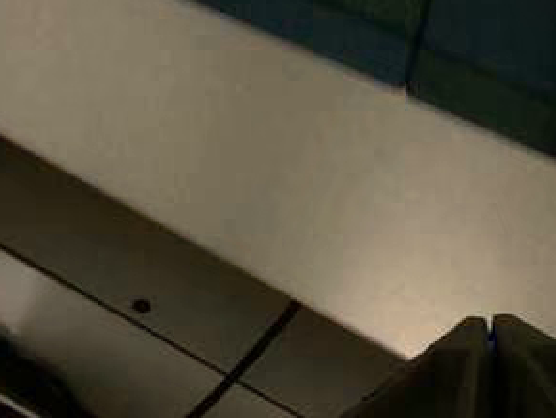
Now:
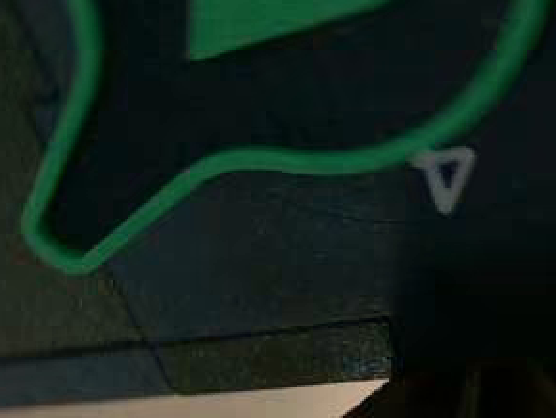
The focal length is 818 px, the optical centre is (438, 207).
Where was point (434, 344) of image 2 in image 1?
moved
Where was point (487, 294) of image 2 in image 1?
moved
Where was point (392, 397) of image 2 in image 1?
on the gripper
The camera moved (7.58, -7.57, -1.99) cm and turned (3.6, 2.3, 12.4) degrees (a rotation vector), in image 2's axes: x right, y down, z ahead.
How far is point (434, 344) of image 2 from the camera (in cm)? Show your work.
Same point in image 1: it moved, so can't triangulate
Estimated depth: about 10.6 cm
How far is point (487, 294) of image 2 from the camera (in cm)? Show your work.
Same point in image 1: it moved, so can't triangulate
Estimated depth: about 10.1 cm
